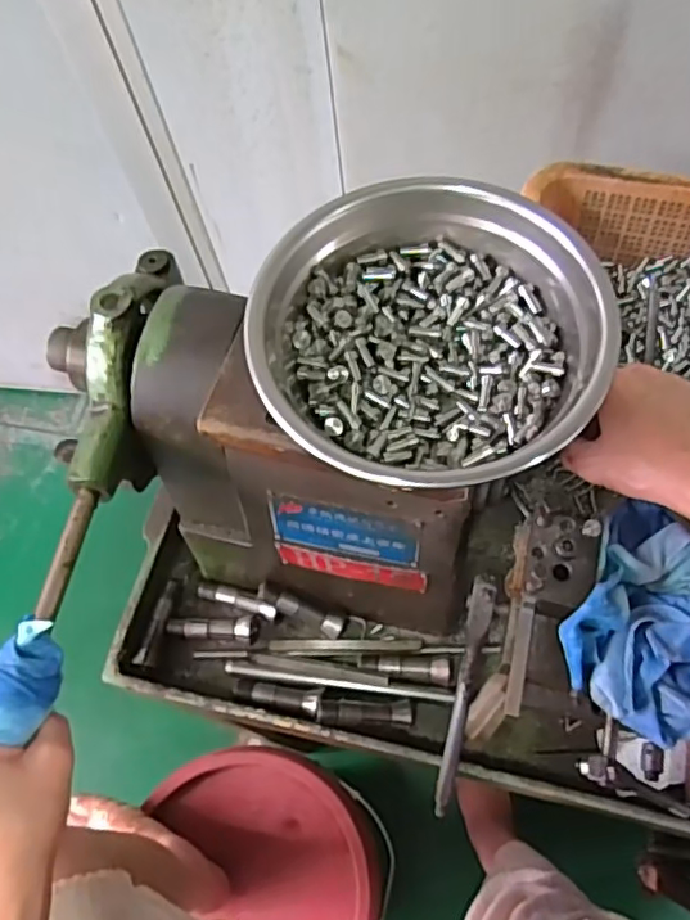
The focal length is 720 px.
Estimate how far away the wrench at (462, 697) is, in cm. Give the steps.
Opposite edges: (486, 578), (438, 817)
Real size across the line of sight ≈ 17.2 cm
Size in pixels = √((486 − 438)² + (817 − 578)²) = 244 px
Depth = focal length × real size / size in pixels = 720 × 17.2 / 244 = 50.8 cm
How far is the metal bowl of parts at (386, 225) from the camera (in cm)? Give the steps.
Opposite edges: (244, 332), (621, 332)
Real size across the line of sight ≈ 19.1 cm
Size in pixels = 621 − 244 = 377 px
Depth = focal length × real size / size in pixels = 720 × 19.1 / 377 = 36.5 cm
